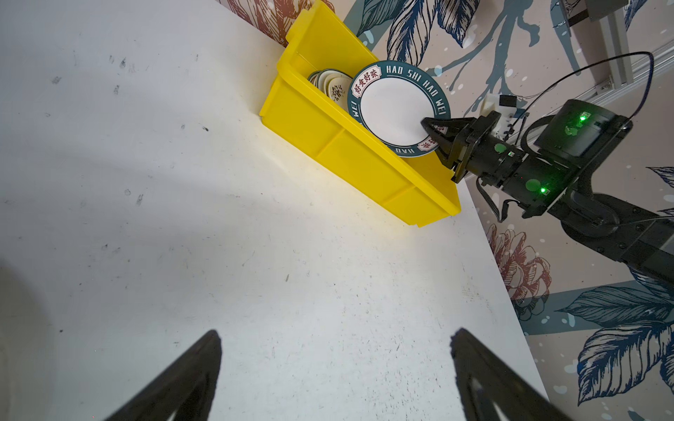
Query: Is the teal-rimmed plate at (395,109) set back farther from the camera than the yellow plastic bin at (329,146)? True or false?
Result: True.
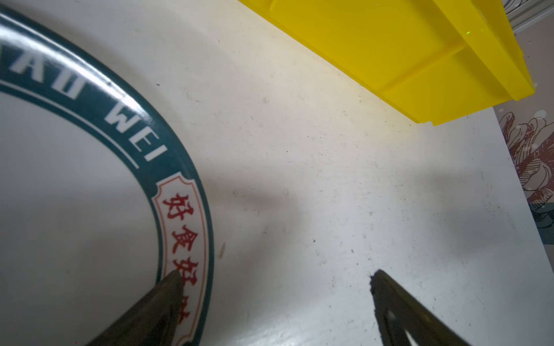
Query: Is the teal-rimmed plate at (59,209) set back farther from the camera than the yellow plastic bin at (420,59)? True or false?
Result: False.
